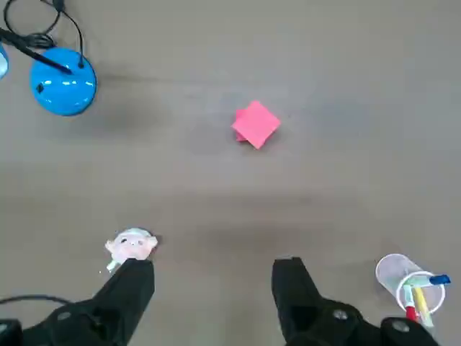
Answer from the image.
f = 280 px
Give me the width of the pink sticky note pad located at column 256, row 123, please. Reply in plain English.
Roughly 59 millimeters.
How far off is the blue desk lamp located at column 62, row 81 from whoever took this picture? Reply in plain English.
I'd say 582 millimeters.
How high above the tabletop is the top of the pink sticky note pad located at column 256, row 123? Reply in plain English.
Its top is 118 millimeters up.
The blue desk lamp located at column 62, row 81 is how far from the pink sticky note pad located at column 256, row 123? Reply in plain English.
~428 millimeters
